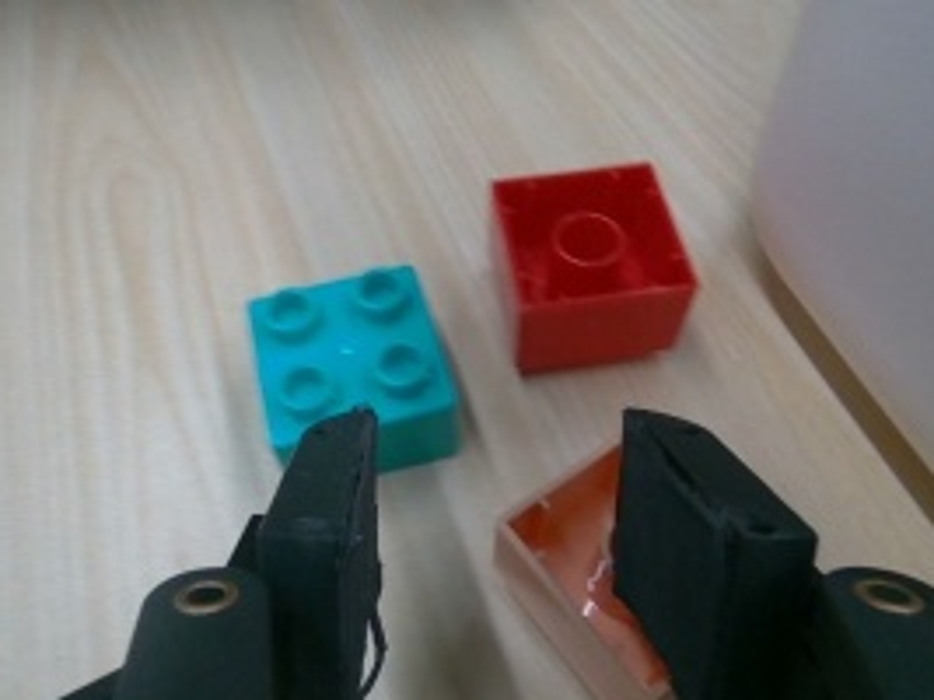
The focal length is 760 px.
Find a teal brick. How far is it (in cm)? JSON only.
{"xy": [358, 365], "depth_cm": 12.9}
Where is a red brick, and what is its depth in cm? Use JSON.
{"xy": [592, 264], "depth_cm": 13.5}
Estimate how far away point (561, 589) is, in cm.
9.2
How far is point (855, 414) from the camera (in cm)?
14.2
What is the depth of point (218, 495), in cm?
13.9
